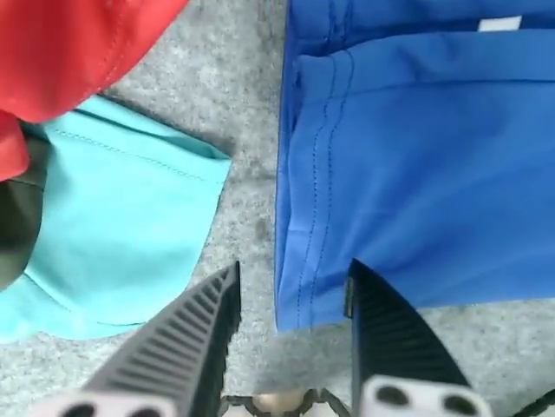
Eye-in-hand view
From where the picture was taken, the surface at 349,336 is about 22.6 cm away.
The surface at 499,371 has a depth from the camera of 25.3 cm.
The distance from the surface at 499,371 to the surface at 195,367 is 24.4 cm.
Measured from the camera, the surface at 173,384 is 7.9 cm away.
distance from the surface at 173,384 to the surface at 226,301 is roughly 3.3 cm
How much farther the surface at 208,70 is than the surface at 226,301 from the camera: 3.8 cm.
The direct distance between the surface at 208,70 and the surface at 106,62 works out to 3.6 cm.
